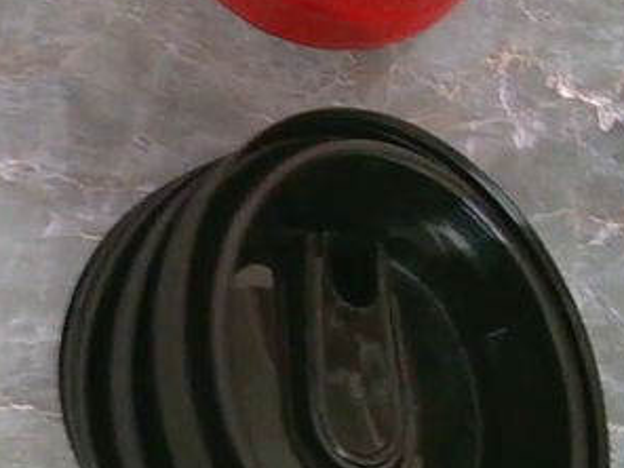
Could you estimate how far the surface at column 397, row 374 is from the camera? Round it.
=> ~0.15 meters
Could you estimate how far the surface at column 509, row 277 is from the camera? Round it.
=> ~0.16 meters
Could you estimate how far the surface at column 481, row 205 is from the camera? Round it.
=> ~0.16 meters
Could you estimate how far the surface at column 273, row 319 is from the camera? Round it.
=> ~0.14 meters
